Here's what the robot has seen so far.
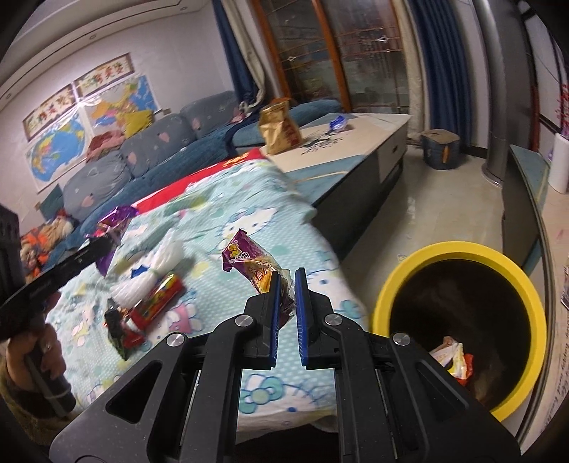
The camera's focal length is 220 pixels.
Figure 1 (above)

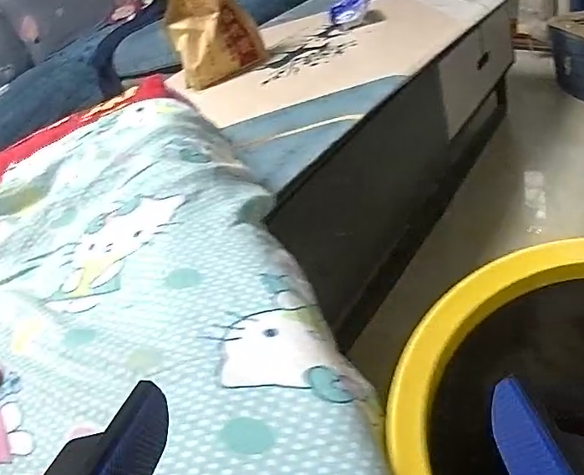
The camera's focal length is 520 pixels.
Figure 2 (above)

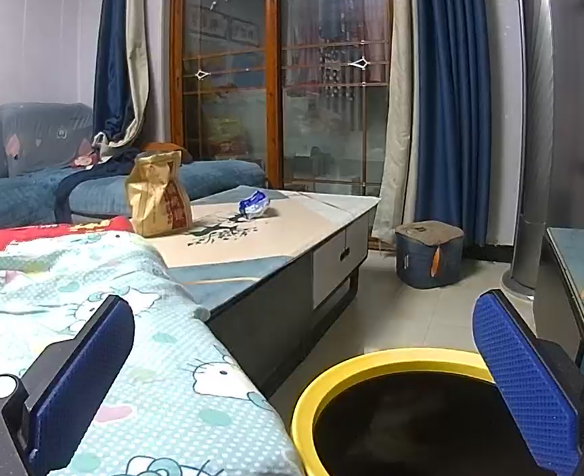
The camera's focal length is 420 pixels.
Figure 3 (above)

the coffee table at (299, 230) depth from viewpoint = 1275 millimeters.
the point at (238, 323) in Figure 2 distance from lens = 270 millimeters.
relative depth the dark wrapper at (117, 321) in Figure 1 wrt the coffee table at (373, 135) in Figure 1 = -765 millimeters.
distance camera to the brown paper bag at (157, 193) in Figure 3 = 1183 millimeters.
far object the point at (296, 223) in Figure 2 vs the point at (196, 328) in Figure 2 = The point at (296, 223) in Figure 2.
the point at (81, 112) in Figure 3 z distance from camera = 2951 millimeters.
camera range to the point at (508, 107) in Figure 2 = 1544 millimeters.
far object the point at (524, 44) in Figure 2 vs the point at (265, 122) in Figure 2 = The point at (524, 44) in Figure 2.
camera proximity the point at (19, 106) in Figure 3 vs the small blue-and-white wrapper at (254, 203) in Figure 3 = The small blue-and-white wrapper at (254, 203) in Figure 3.
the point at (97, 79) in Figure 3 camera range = 2628 millimeters.
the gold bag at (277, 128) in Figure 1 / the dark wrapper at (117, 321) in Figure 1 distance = 1012 millimeters.
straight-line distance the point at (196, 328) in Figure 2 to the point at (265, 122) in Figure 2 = 628 millimeters.
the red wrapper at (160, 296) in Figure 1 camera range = 243 millimeters.
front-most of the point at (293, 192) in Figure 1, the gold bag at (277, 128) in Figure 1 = The point at (293, 192) in Figure 1.
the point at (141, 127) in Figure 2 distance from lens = 533 millimeters.
